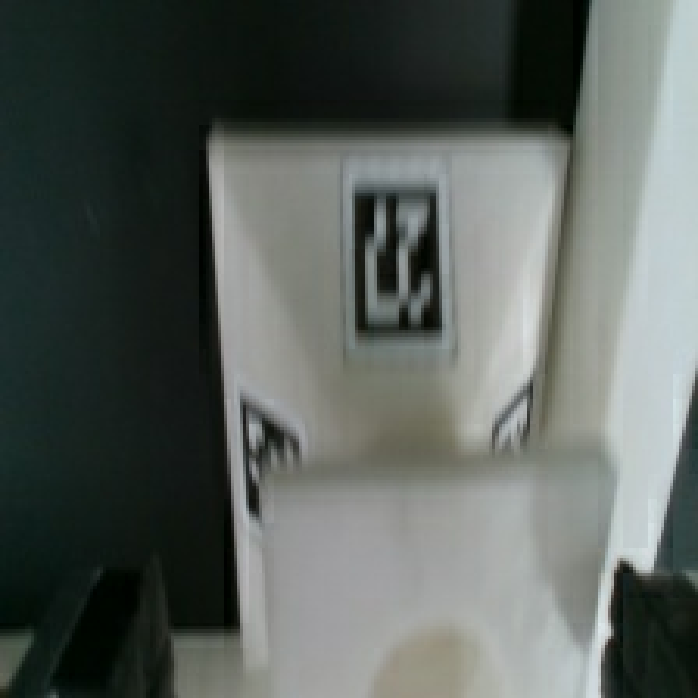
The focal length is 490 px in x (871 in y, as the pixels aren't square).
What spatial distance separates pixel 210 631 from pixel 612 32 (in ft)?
0.465

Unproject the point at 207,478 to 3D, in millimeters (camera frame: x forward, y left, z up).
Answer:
(142, 42, -22)

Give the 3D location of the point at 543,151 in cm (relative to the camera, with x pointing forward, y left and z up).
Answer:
(11.3, -4.3, 2.5)

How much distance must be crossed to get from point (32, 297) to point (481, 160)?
112 millimetres

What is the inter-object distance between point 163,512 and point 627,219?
0.415ft

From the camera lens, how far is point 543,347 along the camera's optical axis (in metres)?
0.129

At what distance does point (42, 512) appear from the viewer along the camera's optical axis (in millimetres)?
140

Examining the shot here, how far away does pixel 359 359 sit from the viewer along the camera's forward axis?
11.7 centimetres

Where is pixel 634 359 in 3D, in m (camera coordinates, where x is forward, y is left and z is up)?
(0.108, -0.061, -0.002)

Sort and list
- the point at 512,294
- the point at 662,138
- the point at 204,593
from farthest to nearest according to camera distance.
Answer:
the point at 204,593 → the point at 512,294 → the point at 662,138

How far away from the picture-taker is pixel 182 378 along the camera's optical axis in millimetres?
133

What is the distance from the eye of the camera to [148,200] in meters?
0.121

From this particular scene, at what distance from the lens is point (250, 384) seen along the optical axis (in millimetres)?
121

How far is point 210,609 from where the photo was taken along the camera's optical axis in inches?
6.01

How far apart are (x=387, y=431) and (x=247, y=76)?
0.059 metres

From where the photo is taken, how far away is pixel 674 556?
163mm

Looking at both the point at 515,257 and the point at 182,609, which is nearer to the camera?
the point at 515,257

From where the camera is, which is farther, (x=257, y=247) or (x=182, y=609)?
(x=182, y=609)

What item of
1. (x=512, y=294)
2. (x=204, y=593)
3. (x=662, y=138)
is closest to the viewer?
(x=662, y=138)

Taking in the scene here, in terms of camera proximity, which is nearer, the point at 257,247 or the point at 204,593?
the point at 257,247

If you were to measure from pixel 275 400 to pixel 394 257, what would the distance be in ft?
0.115

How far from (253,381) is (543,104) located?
8.2 centimetres

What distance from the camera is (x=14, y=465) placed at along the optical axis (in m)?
0.136
